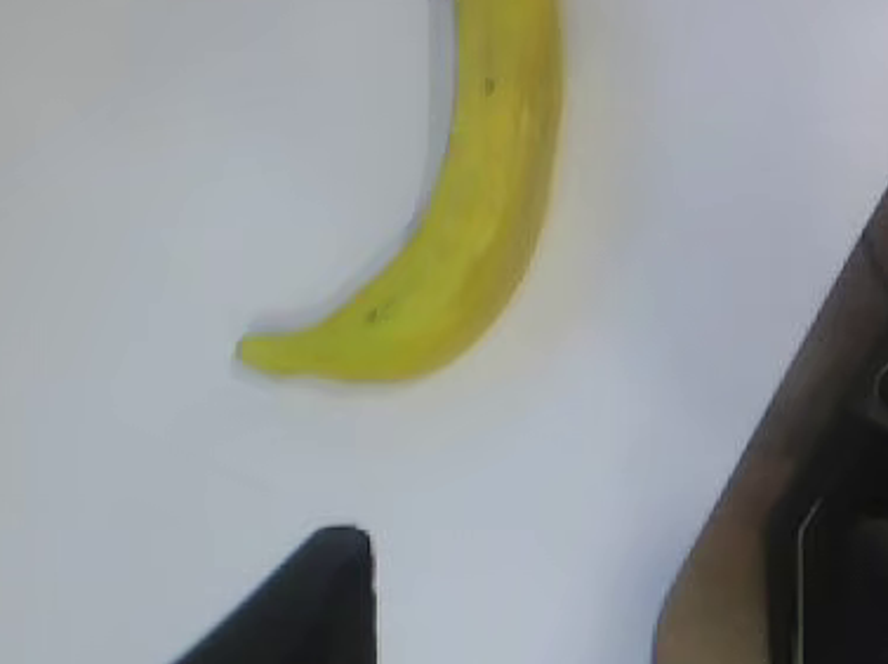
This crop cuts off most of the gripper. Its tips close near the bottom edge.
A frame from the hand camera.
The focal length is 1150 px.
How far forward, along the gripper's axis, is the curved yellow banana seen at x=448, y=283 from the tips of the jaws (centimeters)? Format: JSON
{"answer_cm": 24.0}
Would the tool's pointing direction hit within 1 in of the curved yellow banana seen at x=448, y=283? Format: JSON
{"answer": false}
